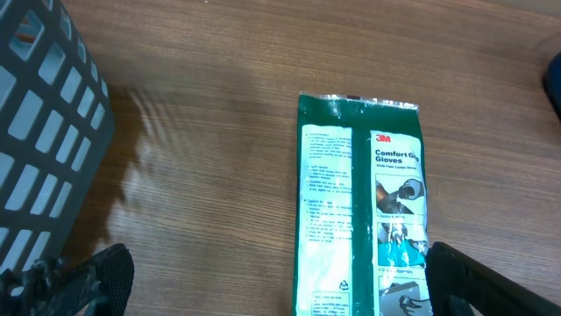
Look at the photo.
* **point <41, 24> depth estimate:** 15.4 cm
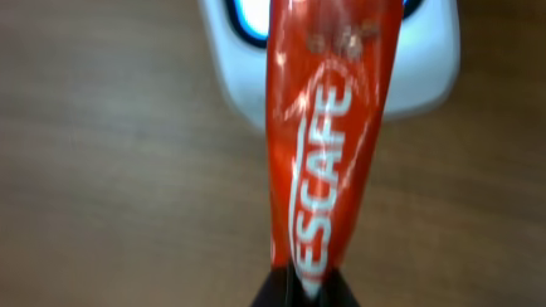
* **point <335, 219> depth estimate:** 8.3 cm
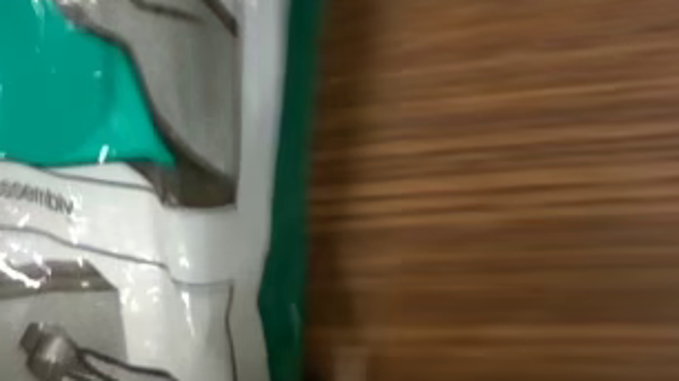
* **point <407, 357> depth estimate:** 9.6 cm
